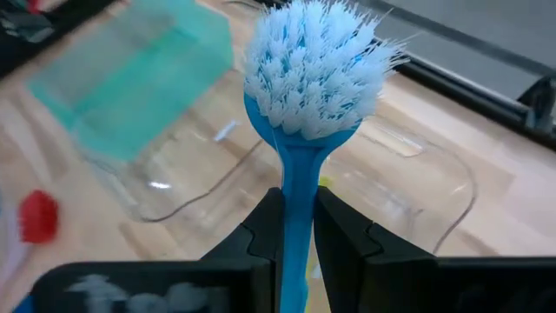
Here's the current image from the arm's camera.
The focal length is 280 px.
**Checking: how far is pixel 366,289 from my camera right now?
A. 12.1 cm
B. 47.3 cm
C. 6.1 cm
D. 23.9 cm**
C. 6.1 cm

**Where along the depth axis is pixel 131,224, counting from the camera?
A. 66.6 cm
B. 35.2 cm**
B. 35.2 cm

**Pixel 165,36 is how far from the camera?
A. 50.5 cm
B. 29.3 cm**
A. 50.5 cm

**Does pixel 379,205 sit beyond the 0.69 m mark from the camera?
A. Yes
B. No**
B. No

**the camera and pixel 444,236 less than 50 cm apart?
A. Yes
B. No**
A. Yes

